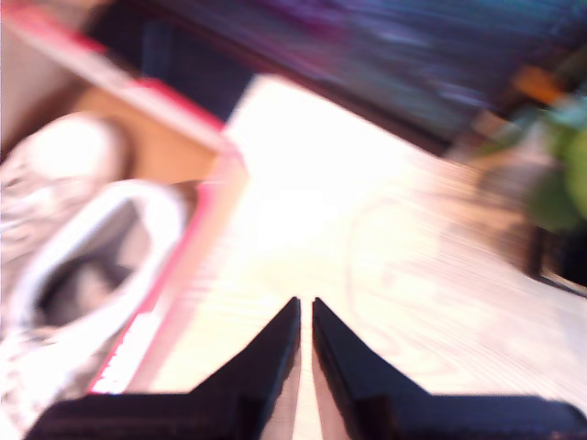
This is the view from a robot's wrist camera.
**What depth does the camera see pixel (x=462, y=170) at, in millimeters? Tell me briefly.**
I'd estimate 399 millimeters.

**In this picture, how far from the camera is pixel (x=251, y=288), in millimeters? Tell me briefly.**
The depth is 382 millimeters.

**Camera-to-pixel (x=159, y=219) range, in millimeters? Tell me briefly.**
Somewhere near 305 millimeters.

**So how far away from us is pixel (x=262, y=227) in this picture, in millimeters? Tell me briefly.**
Somewhere near 392 millimeters.

